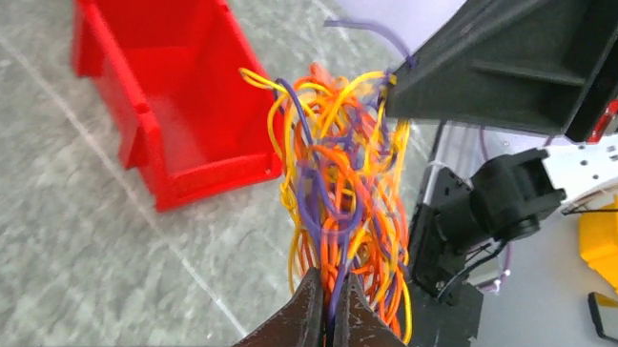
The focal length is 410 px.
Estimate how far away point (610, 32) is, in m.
0.149
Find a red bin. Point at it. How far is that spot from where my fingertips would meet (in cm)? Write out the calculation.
Where the fingertips would meet: pixel (336, 279), depth ~ 14.9 cm
Red bin: pixel (162, 51), depth ~ 39.7 cm
Forward = object depth - fingertip depth = 39.7 - 14.9 = 24.8 cm
Right of the fingertips ~ -18.0 cm
Down from the fingertips ~ -19.2 cm
Total distance = sqrt(forward**2 + right**2 + down**2) = sqrt(24.8**2 + (-18.0)**2 + (-19.2)**2) = 36.2 cm
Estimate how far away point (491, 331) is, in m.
0.515
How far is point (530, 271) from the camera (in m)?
0.620
